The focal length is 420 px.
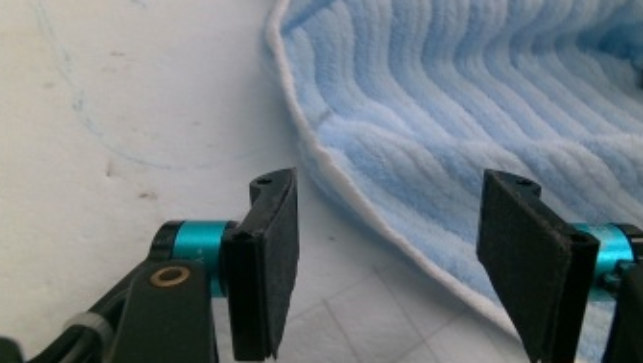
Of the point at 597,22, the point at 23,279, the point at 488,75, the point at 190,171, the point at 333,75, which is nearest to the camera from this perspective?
the point at 23,279

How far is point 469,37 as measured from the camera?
0.609 feet

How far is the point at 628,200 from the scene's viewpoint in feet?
0.51

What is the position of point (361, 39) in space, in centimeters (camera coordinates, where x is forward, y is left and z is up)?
(16.9, -1.7, 5.8)

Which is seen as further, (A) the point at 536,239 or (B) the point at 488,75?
(B) the point at 488,75

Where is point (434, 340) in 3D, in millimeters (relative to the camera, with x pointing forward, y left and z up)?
(120, -33, -47)

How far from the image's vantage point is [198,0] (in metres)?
0.19

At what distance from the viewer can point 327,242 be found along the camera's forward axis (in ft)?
0.43

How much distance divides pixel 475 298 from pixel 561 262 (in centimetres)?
6.8

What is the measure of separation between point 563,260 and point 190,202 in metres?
0.10

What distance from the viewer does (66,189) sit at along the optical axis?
12.6 cm

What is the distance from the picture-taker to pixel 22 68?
15.0 centimetres

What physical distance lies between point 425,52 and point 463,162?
67 mm

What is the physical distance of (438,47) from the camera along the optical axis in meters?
0.18

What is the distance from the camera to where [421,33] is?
17.5cm

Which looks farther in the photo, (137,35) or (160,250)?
(137,35)

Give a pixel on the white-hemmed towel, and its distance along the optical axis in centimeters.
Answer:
(519, 75), 19.6 centimeters
